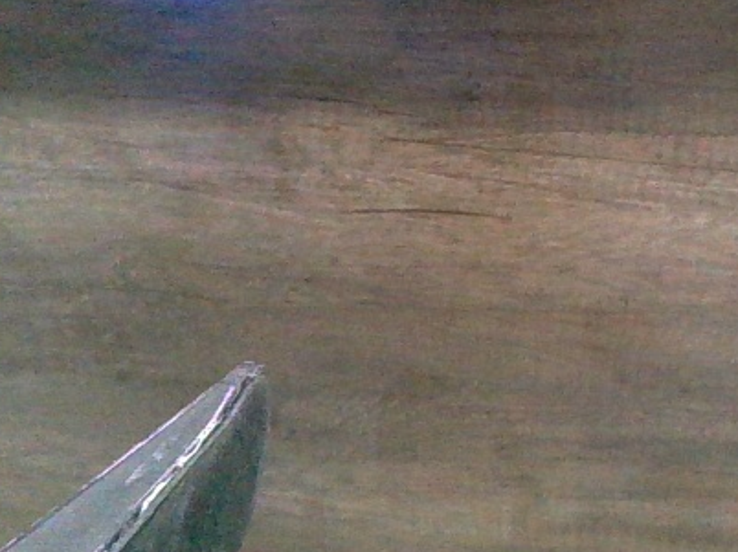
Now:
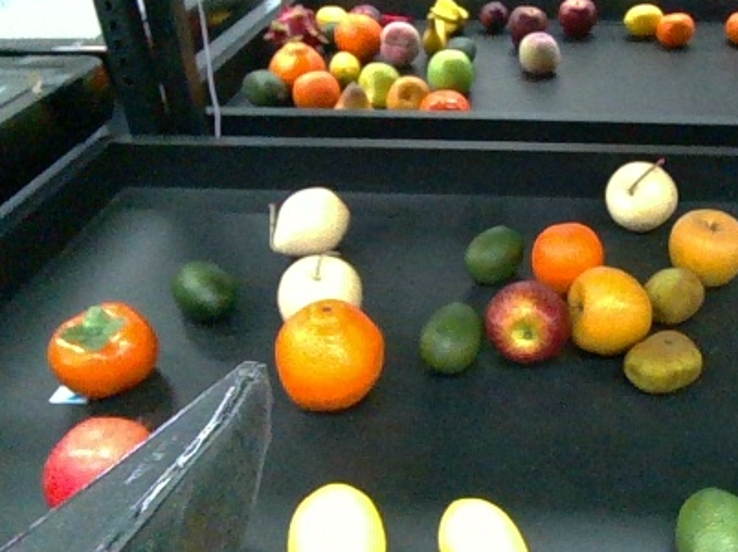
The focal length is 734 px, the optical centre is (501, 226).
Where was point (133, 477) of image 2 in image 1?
on the gripper
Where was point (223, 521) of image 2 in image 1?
on the gripper
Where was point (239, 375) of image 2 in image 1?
on the gripper
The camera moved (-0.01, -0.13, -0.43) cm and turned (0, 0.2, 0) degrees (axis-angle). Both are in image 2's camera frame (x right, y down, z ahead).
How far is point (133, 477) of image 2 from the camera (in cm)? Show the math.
Same point in image 1: it moves with the camera, so can't triangulate
Depth by eye ≈ 7.6 cm
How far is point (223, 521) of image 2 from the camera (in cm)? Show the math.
Same point in image 1: it moves with the camera, so can't triangulate
Depth by eye ≈ 8.6 cm
